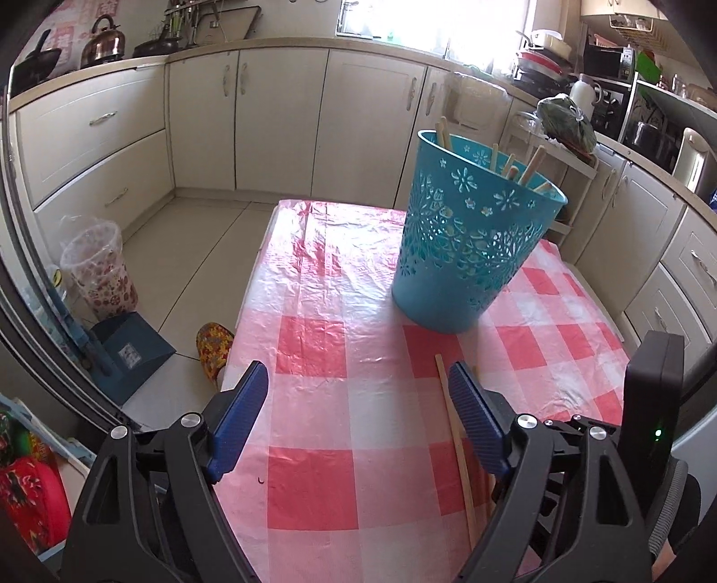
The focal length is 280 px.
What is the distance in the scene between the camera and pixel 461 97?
2.395 feet

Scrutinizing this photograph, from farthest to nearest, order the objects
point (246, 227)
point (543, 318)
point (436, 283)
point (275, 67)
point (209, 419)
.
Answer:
point (246, 227) → point (275, 67) → point (543, 318) → point (436, 283) → point (209, 419)

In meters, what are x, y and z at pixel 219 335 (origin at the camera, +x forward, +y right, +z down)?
(0.599, -0.328, 0.105)

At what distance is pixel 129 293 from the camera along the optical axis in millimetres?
643

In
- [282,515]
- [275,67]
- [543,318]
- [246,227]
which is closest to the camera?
[282,515]

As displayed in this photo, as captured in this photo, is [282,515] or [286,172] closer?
[282,515]

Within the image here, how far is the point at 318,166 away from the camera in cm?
107.4

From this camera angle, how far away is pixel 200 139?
964 mm

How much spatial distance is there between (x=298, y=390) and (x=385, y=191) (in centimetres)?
109.0

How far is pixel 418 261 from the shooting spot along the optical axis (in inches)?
8.73

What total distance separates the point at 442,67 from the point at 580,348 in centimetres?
102.5

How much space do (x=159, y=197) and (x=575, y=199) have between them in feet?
6.212

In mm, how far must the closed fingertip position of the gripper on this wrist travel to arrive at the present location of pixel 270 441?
87

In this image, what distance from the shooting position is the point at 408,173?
107.3cm

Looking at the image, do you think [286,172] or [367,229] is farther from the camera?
[286,172]

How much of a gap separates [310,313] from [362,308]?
0.163ft

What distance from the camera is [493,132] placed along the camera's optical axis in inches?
34.80

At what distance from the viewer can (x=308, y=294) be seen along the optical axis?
0.844ft

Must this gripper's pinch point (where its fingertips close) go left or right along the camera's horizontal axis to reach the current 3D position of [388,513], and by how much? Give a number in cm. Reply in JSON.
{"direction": "right", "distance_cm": 2.0}

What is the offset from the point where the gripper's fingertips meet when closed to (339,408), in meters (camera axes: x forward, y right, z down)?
(0.054, -0.012, 0.048)

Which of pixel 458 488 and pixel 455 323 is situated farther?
pixel 455 323

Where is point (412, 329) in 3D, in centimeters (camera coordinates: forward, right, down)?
(25.2, 5.2, 3.5)

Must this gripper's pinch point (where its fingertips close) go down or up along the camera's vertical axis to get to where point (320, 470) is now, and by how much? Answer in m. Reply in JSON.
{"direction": "down", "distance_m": 0.078}

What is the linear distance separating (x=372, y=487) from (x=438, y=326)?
154 mm

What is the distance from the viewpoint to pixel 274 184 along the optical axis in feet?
3.736

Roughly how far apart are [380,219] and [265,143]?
0.908 metres

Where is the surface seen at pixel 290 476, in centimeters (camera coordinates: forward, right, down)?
(14.0, -4.1, 11.5)
